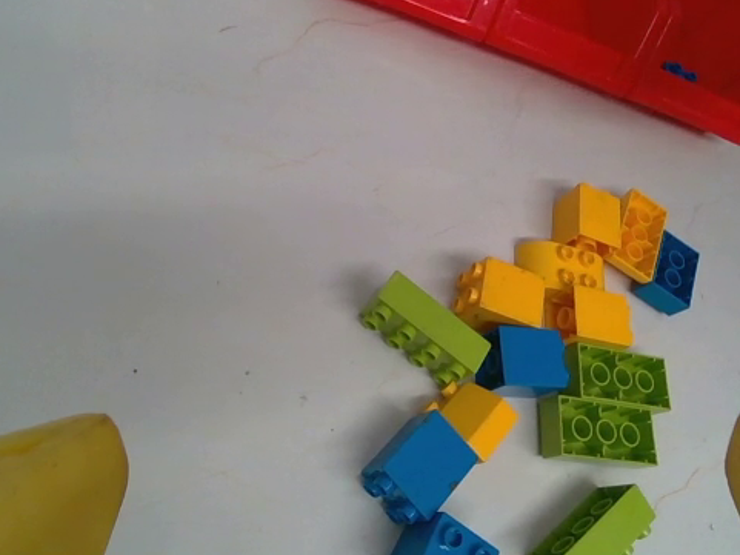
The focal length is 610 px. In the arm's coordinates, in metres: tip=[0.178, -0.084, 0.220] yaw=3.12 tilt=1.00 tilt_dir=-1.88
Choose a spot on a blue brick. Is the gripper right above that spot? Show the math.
Blue brick: at (425, 461)
Spot straight below the gripper: (236, 510)
Gap right in the picture ≈ 0.078 m
Gap up in the picture ≈ 0.020 m
Picture right, in the arm's axes = (cos(yaw), sin(yaw)) = (cos(3.12), sin(3.12)) = (-1.000, 0.022)
Picture up, in the arm's axes = (-sin(yaw), cos(yaw)) = (-0.022, -1.000)
Move = gap right · picture right + gap up · picture up = 0.078 · (-1.000, 0.022) + 0.020 · (-0.022, -1.000) = (-0.078, -0.018) m
New position = tip + move = (0.178, -0.084) + (-0.078, -0.018) = (0.100, -0.102) m
Length of the move = √((-0.078)² + (-0.018)²) = 0.080 m
Lined up (within 0.02 m)? 0.080 ≥ 0.02, so no
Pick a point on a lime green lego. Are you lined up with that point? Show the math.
Lime green lego: at (419, 326)
Spot straight below the gripper: (236, 510)
Gap right in the picture ≈ 0.075 m
Gap up in the picture ≈ 0.084 m
Picture right, in the arm's axes = (cos(yaw), sin(yaw)) = (cos(3.12), sin(3.12)) = (-1.000, 0.022)
Picture up, in the arm's axes = (-sin(yaw), cos(yaw)) = (-0.022, -1.000)
Move = gap right · picture right + gap up · picture up = 0.075 · (-1.000, 0.022) + 0.084 · (-0.022, -1.000) = (-0.077, -0.082) m
New position = tip + move = (0.178, -0.084) + (-0.077, -0.082) = (0.101, -0.166) m
Length of the move = √((-0.077)² + (-0.082)²) = 0.112 m
Lined up (within 0.02 m)? 0.112 ≥ 0.02, so no
